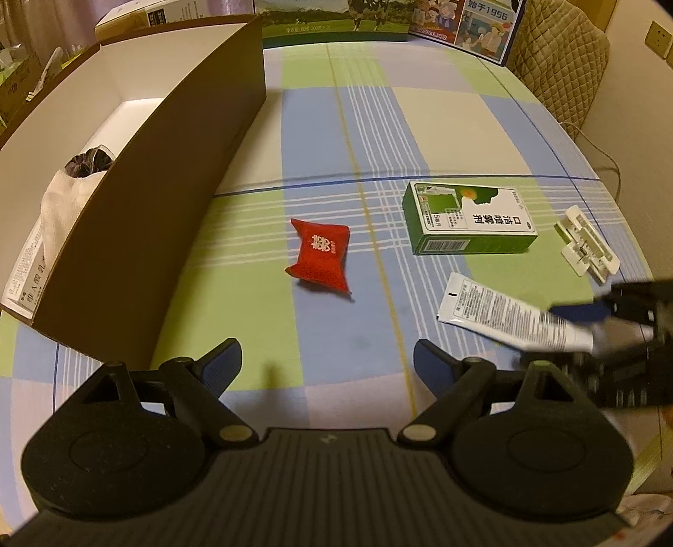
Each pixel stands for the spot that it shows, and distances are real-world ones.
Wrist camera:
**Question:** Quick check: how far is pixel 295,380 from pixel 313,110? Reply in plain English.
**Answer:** They're about 28.3 centimetres apart.

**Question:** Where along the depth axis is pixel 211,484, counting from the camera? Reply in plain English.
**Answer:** Roughly 4.3 centimetres from the viewpoint.

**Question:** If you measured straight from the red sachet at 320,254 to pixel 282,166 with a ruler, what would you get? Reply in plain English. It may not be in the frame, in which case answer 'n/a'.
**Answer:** It comes to 11.8 centimetres.

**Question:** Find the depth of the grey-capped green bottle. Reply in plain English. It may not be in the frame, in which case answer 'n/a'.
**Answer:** n/a

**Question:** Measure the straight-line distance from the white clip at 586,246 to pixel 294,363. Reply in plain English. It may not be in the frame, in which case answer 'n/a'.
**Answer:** My estimate is 28.3 centimetres.

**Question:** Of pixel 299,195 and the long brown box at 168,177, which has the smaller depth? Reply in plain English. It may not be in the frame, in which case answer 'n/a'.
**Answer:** Closer: the long brown box at 168,177

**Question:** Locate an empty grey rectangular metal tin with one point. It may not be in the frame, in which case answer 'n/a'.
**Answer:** n/a

